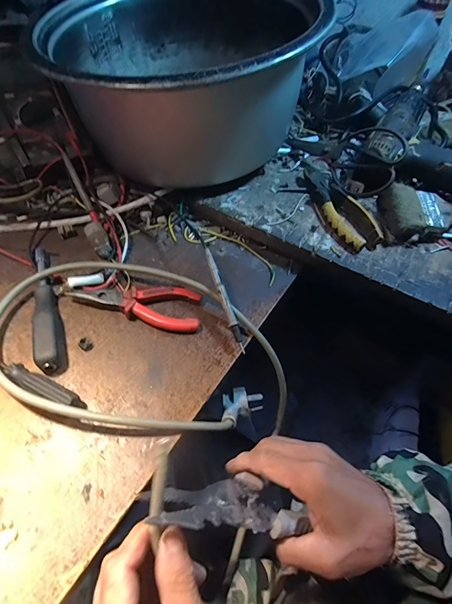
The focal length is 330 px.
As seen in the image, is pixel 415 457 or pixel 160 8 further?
pixel 160 8

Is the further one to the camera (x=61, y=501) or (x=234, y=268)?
(x=234, y=268)

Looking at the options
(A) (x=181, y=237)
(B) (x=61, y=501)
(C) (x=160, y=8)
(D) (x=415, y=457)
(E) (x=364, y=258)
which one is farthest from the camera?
(C) (x=160, y=8)

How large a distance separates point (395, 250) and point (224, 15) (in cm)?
44.3

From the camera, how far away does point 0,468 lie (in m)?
0.27

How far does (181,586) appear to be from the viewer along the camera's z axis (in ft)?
0.68

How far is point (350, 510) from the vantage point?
252mm

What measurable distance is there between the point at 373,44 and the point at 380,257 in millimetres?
381

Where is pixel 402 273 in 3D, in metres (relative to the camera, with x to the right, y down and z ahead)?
(0.210, -0.034, 0.389)

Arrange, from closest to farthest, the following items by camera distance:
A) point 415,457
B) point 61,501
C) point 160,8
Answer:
point 61,501
point 415,457
point 160,8

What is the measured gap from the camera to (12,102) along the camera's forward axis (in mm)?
449

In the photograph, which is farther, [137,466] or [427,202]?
[427,202]

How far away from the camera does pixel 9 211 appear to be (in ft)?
1.46

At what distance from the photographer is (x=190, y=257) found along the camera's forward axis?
1.392 ft

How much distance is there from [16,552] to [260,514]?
7.23 inches

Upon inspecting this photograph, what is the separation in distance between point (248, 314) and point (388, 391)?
83.2 cm

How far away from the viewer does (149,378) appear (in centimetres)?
32.8

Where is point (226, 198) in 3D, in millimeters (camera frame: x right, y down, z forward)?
(0, -145, 458)

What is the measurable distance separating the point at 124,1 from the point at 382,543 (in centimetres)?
71.7

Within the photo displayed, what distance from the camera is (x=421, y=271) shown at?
394 millimetres

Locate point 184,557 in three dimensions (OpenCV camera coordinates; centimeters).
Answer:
(-2.8, 17.1, 21.9)

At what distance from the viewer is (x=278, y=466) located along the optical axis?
0.27m

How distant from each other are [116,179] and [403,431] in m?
0.86
